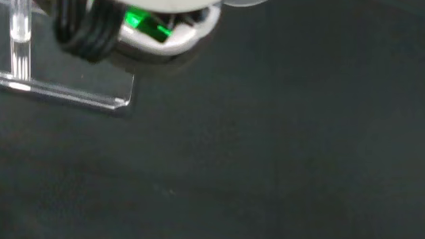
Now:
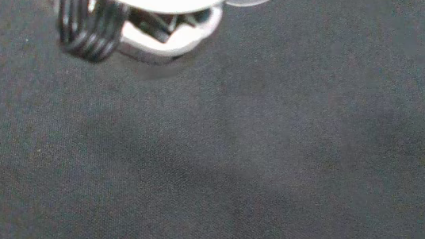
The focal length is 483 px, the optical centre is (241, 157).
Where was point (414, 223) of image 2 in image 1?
[350, 192]
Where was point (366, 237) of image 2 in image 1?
[330, 194]
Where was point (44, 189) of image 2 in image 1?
[209, 153]
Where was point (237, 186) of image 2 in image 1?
[281, 165]
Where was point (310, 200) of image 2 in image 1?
[309, 176]
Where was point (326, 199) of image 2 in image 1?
[316, 177]
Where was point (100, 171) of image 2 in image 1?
[229, 150]
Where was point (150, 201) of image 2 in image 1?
[248, 164]
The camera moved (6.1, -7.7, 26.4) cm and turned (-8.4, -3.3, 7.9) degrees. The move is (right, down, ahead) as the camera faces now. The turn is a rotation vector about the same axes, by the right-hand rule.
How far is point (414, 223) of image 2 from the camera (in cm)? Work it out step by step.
Same point in image 1: (350, 192)
Lens distortion: small
Without the rotation = (350, 192) rotated by (8.4, 3.3, -7.9) degrees = (379, 104)
Disparity in y = 104 - 223 = -119 px
Pixels from centre = 104 - 157 = -53 px
Depth = (focal length * move down - pixels from centre * move ahead) / disparity = (483 * (-7.7) - (-53) * 26.4) / (-119) = (-3719.1 - (-1399.2)) / (-119) = -2319.9 / (-119) = 19.5 cm
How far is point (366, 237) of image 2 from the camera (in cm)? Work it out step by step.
Same point in image 1: (330, 194)
Lens distortion: small
Without the rotation = (330, 194) rotated by (8.4, 3.3, -7.9) degrees = (359, 109)
Disparity in y = 109 - 237 = -128 px
Pixels from centre = 109 - 157 = -48 px
Depth = (focal length * move down - pixels from centre * move ahead) / disparity = (483 * (-7.7) - (-48) * 26.4) / (-128) = (-3719.1 - (-1267.2)) / (-128) = -2451.9 / (-128) = 19.2 cm
